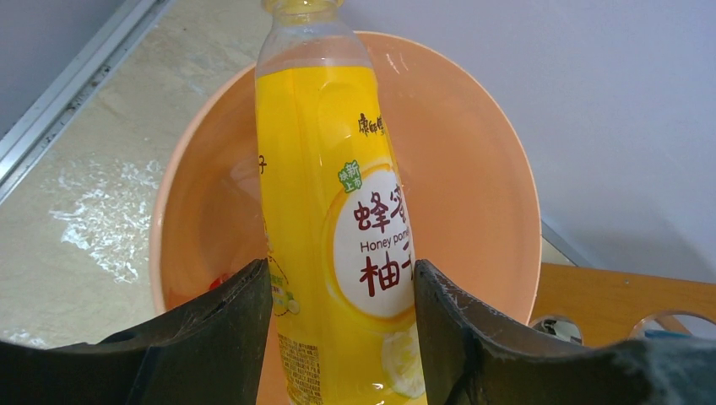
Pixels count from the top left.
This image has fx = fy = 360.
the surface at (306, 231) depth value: 12.2 centimeters
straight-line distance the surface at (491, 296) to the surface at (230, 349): 21.9 centimeters
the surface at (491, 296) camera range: 26.6 centimeters
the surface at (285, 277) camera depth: 12.8 centimeters
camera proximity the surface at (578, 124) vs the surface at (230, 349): the surface at (230, 349)
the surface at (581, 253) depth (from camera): 66.1 centimeters
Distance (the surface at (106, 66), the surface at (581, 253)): 75.5 centimeters
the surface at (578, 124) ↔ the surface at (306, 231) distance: 37.4 centimeters
